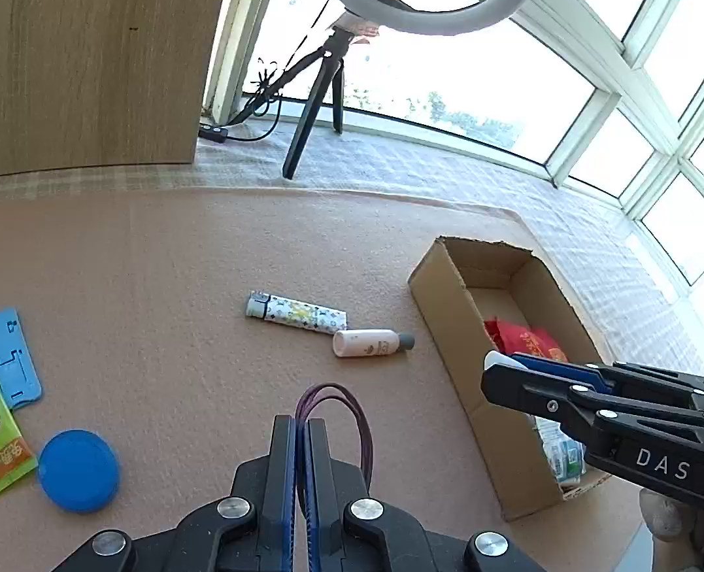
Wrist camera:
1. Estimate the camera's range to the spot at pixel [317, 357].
309mm
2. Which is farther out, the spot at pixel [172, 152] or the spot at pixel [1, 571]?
the spot at pixel [172, 152]
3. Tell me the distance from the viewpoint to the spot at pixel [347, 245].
421mm
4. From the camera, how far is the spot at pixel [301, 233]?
404mm
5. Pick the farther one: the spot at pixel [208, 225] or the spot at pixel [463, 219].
the spot at pixel [463, 219]
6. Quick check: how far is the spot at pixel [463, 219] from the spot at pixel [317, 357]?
369mm
